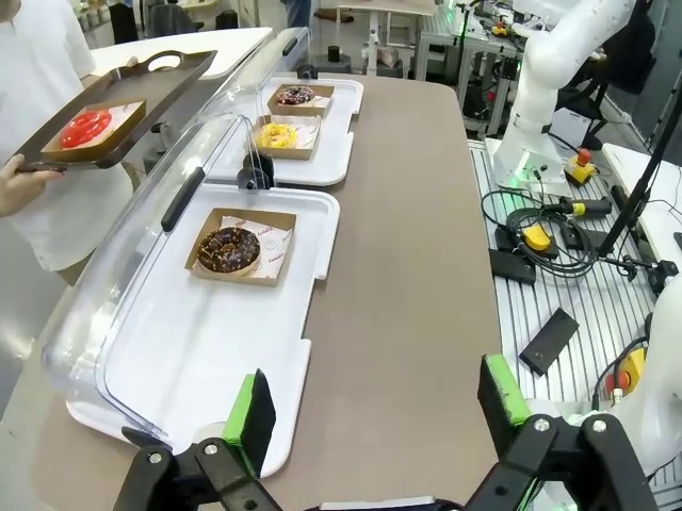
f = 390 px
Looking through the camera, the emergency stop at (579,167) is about 94.2 centimetres away.
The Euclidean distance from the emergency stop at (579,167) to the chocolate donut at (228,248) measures 96.9 centimetres.
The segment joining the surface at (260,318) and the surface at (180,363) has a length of 12.4 centimetres.
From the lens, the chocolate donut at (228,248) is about 55.2 centimetres away.
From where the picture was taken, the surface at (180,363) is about 46.0 centimetres away.
